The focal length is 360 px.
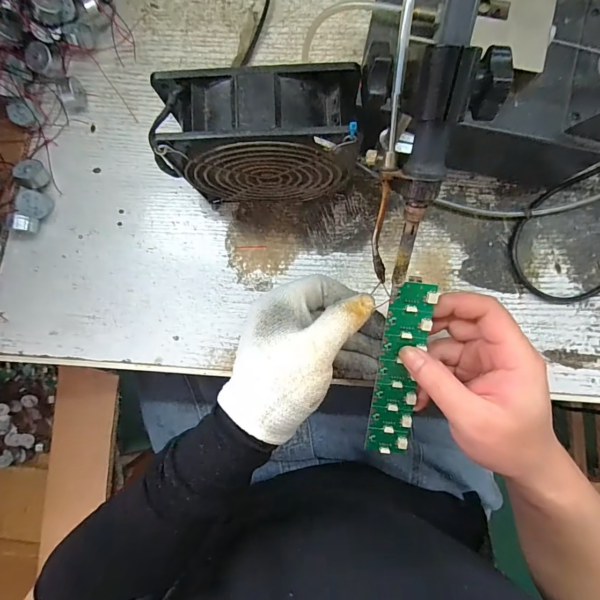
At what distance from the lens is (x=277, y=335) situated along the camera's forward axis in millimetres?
229

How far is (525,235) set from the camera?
12.31 inches

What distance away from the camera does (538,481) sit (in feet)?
0.770

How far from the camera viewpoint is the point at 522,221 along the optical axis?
31.0 cm

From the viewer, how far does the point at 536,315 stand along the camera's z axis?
0.309 m

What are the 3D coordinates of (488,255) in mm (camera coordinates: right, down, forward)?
(163, -39, 313)

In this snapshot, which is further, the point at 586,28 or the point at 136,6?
the point at 136,6

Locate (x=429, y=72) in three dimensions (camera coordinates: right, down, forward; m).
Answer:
(0.060, -0.106, 0.168)

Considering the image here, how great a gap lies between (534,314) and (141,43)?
1.385ft

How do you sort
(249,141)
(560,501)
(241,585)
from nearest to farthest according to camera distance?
(249,141)
(560,501)
(241,585)

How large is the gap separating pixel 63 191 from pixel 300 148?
0.779ft

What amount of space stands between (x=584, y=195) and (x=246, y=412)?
33.3cm

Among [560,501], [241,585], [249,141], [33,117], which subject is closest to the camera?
[249,141]

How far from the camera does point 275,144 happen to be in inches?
8.51

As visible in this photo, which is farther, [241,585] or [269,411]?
[241,585]

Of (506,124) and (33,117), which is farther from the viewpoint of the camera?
(33,117)

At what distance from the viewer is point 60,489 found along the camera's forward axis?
0.463 m

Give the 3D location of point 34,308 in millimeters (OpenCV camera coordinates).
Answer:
(-236, 7, 321)

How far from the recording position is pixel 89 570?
0.866 feet

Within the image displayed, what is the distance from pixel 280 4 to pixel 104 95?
17.9 cm

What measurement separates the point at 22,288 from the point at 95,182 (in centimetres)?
11.5

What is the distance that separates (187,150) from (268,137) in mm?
53

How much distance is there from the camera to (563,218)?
0.312 m
